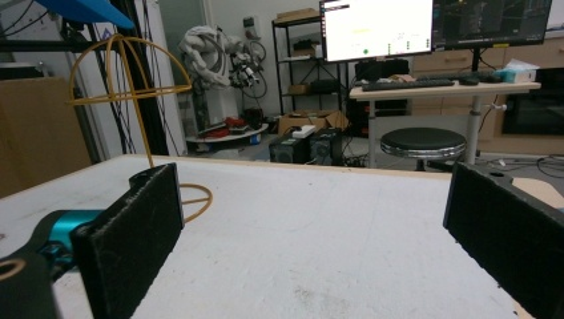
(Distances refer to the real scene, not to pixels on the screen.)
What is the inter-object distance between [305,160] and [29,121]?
153.1 cm

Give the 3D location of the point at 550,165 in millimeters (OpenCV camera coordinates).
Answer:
(1791, 45, 1917)

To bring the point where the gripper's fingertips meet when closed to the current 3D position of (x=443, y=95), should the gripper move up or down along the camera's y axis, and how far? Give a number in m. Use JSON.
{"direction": "up", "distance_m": 0.299}

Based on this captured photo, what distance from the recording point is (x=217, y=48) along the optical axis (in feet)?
9.507

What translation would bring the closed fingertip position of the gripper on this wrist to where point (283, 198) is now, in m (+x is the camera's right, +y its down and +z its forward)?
(-0.005, 0.055, 0.331)

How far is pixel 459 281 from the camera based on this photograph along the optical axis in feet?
0.838

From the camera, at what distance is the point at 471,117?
5.056ft

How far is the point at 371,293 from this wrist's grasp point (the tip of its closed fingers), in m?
0.194

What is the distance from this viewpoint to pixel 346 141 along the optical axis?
279.5cm

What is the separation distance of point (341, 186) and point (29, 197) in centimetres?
58.6

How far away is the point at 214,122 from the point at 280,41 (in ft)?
3.955

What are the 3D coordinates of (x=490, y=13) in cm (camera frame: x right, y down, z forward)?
(104.2, -72.6, 143.4)

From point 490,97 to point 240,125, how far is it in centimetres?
221.5

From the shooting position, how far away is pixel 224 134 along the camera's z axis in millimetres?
3057

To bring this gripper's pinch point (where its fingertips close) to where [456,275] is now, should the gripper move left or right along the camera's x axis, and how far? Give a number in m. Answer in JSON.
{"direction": "right", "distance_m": 0.151}

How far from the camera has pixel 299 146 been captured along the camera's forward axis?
179.2 centimetres

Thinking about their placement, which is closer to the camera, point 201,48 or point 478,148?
point 478,148

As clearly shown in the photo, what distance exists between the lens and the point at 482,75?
1.429 metres

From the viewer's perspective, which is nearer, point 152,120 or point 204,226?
point 204,226

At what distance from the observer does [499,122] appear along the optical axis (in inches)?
85.30

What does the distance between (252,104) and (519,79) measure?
110.46 inches

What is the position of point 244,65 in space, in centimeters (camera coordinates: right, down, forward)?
(-39.8, -98.5, 305.5)

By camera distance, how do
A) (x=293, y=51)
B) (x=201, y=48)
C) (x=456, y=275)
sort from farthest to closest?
1. (x=293, y=51)
2. (x=201, y=48)
3. (x=456, y=275)

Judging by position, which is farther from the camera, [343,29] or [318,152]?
[318,152]

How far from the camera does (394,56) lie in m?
1.639

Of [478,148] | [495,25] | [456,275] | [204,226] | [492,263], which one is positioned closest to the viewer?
[492,263]

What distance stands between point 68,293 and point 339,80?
3.007 m
